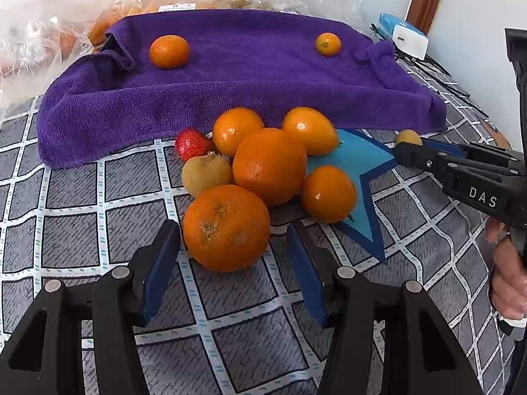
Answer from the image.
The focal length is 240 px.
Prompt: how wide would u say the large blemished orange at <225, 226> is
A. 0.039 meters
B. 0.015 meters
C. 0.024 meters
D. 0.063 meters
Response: A. 0.039 meters

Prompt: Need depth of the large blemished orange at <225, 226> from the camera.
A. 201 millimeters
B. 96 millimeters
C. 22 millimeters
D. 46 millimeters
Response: B. 96 millimeters

